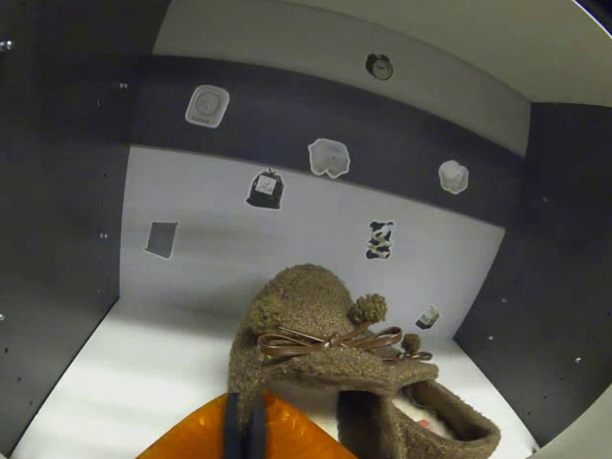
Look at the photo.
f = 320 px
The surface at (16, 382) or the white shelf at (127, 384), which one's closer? The surface at (16, 382)
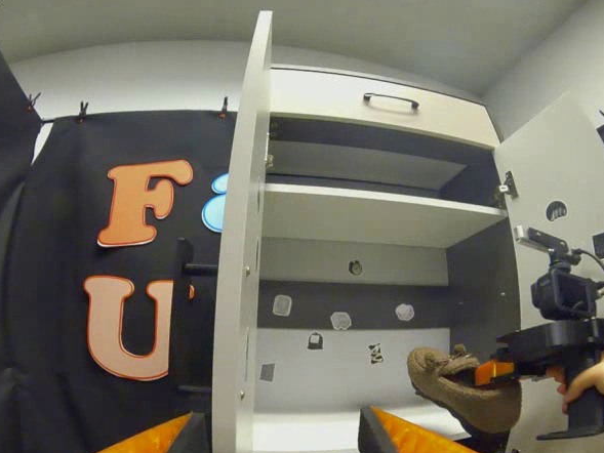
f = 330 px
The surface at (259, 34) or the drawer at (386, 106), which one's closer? The surface at (259, 34)
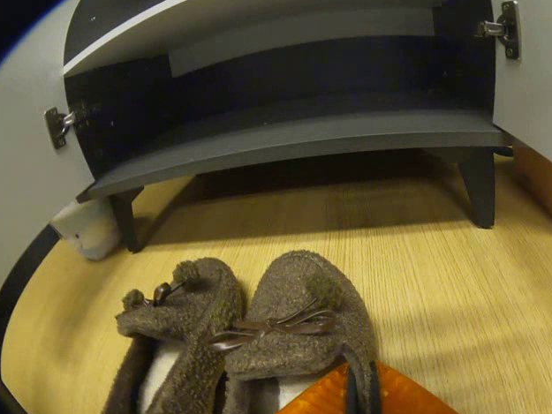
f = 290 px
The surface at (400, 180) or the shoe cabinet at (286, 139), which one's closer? The shoe cabinet at (286, 139)
